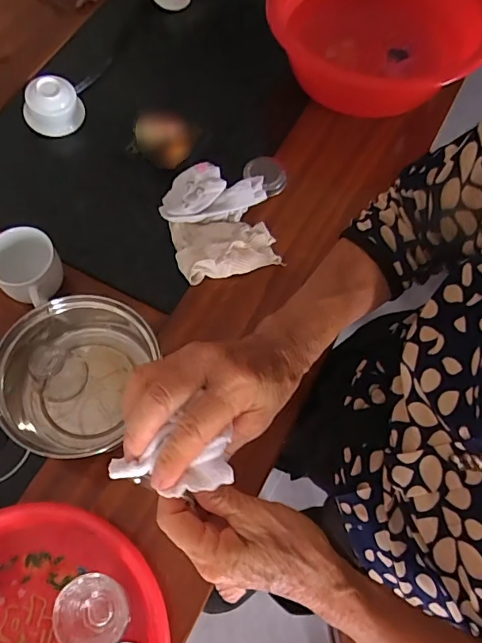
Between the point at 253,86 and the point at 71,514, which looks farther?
the point at 253,86

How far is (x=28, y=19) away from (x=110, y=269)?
479 mm

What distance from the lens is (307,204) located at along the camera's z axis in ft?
2.143

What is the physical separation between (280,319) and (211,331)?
0.773ft

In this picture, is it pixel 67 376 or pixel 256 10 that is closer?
pixel 67 376

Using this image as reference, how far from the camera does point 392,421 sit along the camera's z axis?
1.144 feet

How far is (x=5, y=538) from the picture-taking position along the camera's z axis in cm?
44.6

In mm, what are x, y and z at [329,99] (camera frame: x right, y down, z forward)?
(119, -302, 681)

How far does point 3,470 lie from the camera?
0.483 meters

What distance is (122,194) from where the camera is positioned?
643mm

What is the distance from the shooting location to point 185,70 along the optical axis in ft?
2.665

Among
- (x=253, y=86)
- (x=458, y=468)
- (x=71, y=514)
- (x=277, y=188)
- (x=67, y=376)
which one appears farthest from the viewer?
(x=253, y=86)

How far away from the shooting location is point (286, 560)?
26.3 cm

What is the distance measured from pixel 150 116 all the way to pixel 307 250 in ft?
0.973

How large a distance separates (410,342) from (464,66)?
478 mm

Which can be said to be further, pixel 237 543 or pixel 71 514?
pixel 71 514

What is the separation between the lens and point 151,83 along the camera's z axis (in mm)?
788

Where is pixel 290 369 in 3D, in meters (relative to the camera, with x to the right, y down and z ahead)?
(0.032, 0.032, 0.310)

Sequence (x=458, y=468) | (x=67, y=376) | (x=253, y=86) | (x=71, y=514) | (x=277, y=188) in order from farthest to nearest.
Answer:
(x=253, y=86)
(x=277, y=188)
(x=67, y=376)
(x=71, y=514)
(x=458, y=468)

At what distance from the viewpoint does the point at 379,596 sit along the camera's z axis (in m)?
0.277

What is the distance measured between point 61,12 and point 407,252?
751 mm

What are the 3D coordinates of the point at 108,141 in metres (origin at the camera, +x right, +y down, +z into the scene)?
(-0.200, -0.267, 0.717)

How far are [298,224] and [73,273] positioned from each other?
298 millimetres
